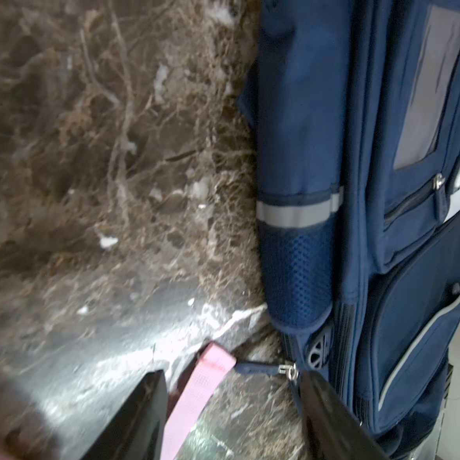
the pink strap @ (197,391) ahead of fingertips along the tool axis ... 4.3 centimeters
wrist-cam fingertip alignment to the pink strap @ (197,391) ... left by 2.2 centimeters, down by 6.8 centimeters
